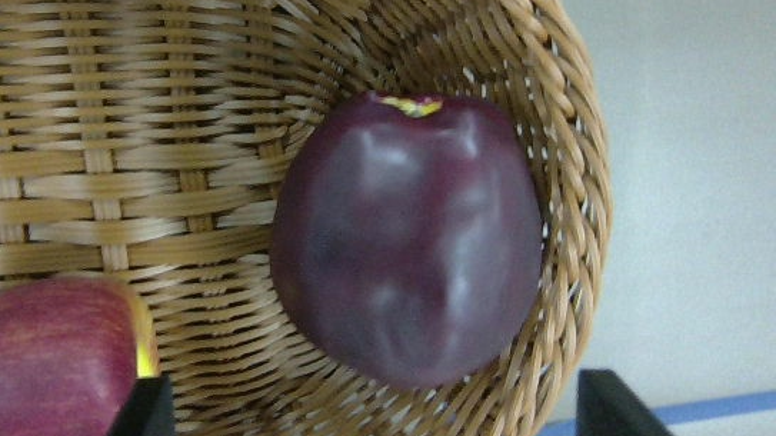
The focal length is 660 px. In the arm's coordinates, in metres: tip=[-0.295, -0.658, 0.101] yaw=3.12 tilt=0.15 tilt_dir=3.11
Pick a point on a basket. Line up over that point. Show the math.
Basket: at (123, 2)
Going straight down, the gripper lands at: (347, 340)
Offset right in the image: about -0.063 m
Offset up in the image: about 0.100 m
Image right, in the arm's axes = (cos(yaw), sin(yaw)) = (cos(3.12), sin(3.12)) = (-1.000, 0.022)
Image up, in the arm's axes = (-sin(yaw), cos(yaw)) = (-0.022, -1.000)
Move = offset right * image right + offset up * image up = -0.063 * (-1.000, 0.022) + 0.100 * (-0.022, -1.000) = (0.061, -0.101) m
Target = tip + move = (-0.295, -0.658) + (0.061, -0.101) = (-0.234, -0.759) m
Length of the move = sqrt(0.061^2 + (-0.101)^2) = 0.118 m
Lined up before moving (within 0.02 m)? 0.118 >= 0.02, so no
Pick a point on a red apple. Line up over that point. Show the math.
Red apple: at (12, 383)
Going straight down, the gripper lands at: (347, 340)
Offset right in the image: about -0.091 m
Offset up in the image: about -0.005 m
Image right, in the arm's axes = (cos(yaw), sin(yaw)) = (cos(3.12), sin(3.12)) = (-1.000, 0.022)
Image up, in the arm's axes = (-sin(yaw), cos(yaw)) = (-0.022, -1.000)
Move = offset right * image right + offset up * image up = -0.091 * (-1.000, 0.022) + (-0.005) * (-0.022, -1.000) = (0.091, 0.003) m
Target = tip + move = (-0.295, -0.658) + (0.091, 0.003) = (-0.204, -0.655) m
Length of the move = sqrt(0.091^2 + 0.003^2) = 0.091 m
Lined up before moving (within 0.02 m)? 0.091 >= 0.02, so no
